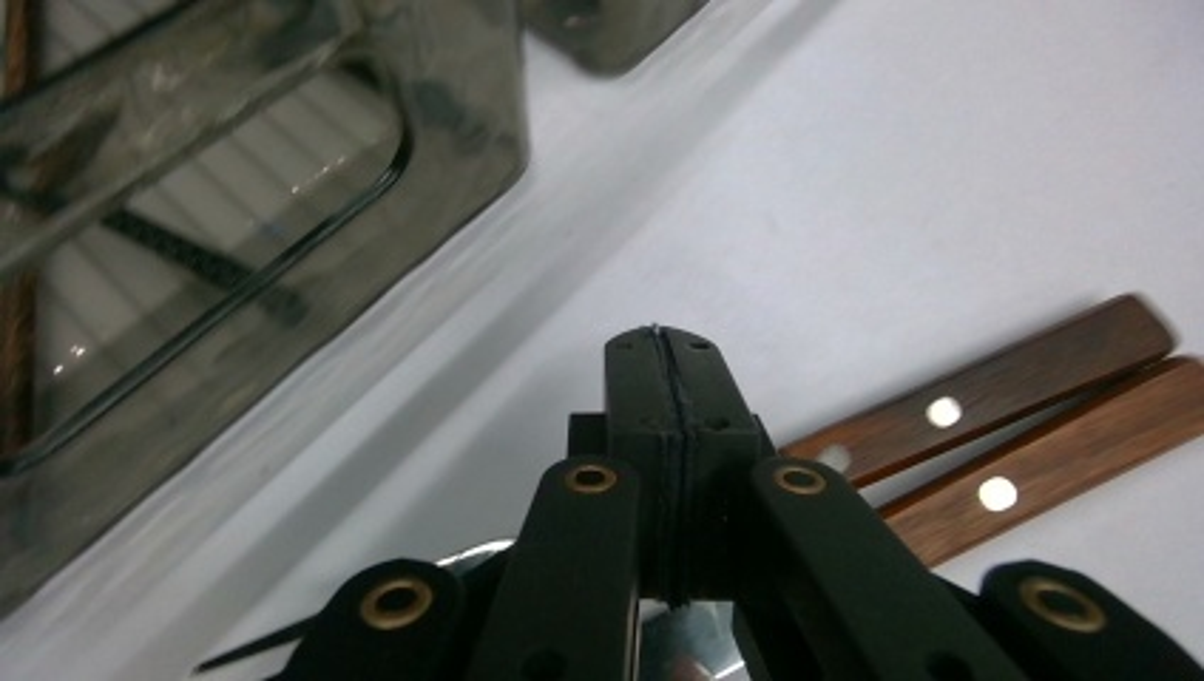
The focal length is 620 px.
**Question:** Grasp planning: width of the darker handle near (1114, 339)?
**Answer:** Approximately 0.013 m.

